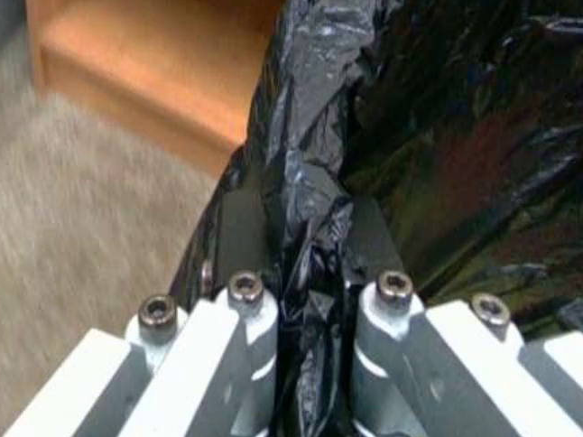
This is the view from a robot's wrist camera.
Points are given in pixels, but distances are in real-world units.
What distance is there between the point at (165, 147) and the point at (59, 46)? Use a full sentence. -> Measured in 3D, the distance from the point at (165, 147) to the point at (59, 46) is 6.1 inches.
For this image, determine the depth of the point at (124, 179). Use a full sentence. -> In camera coordinates, the point at (124, 179) has a depth of 19.9 inches.
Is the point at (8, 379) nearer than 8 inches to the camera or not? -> No.
